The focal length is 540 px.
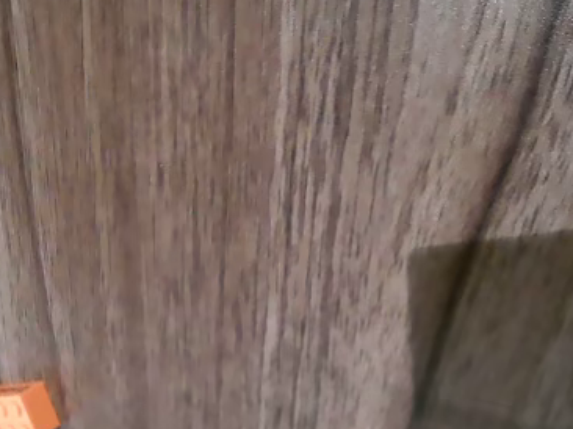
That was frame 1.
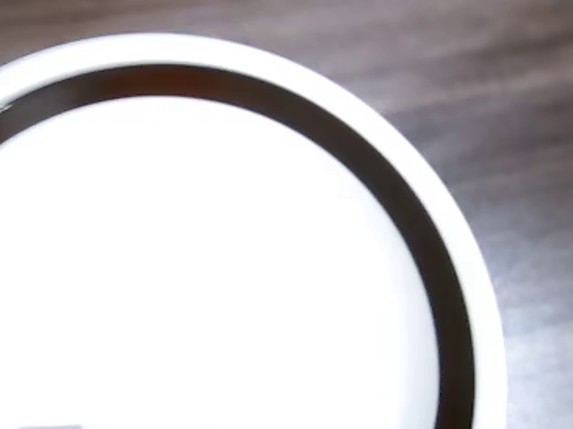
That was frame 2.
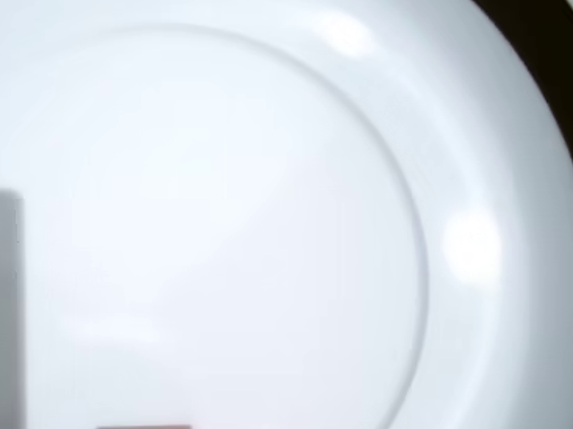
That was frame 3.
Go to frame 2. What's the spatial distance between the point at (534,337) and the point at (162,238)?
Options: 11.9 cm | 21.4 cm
11.9 cm
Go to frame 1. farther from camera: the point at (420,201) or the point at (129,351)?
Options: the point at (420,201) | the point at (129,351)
the point at (129,351)
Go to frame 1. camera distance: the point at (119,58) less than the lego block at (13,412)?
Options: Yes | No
Yes
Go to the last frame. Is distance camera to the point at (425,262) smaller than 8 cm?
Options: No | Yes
No
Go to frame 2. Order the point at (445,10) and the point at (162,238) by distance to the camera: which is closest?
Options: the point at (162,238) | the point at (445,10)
the point at (162,238)
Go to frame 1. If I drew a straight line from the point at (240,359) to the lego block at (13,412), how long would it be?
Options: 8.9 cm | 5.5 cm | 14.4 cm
8.9 cm
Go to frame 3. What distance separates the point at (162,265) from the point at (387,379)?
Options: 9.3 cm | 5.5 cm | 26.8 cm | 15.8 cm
5.5 cm
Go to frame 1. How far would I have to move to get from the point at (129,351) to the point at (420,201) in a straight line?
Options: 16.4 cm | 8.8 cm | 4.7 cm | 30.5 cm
8.8 cm
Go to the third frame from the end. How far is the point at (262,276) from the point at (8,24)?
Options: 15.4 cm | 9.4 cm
9.4 cm
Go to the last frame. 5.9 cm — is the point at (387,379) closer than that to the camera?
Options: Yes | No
No
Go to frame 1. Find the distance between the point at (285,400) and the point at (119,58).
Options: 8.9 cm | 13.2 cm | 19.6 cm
8.9 cm
